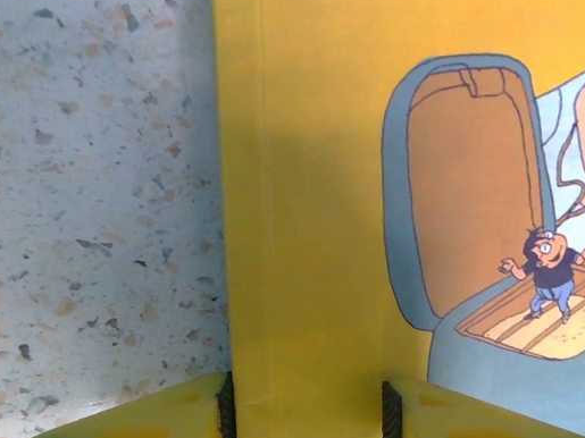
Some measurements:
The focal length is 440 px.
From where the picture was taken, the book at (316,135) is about 8.4 centimetres away.
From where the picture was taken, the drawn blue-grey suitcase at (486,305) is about 9.1 centimetres away.
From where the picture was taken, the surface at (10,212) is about 8.4 centimetres away.
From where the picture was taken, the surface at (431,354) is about 9.1 centimetres away.
